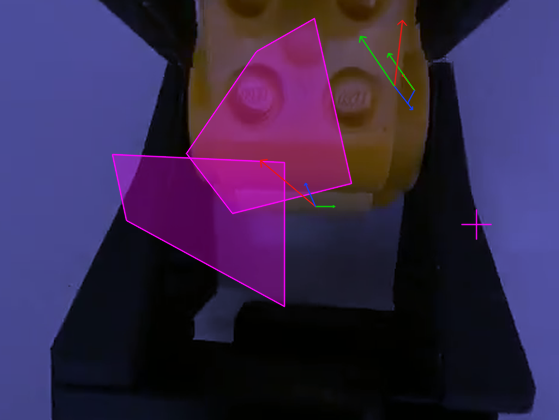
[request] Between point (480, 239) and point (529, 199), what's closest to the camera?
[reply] point (480, 239)
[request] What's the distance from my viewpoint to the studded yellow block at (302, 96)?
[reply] ~8.5 centimeters
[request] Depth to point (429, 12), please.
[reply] ~8.3 centimeters
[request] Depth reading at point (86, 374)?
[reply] ~9.7 centimeters
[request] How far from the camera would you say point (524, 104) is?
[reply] ~13.0 centimeters
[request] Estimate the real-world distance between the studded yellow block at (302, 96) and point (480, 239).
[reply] ~5.1 centimeters
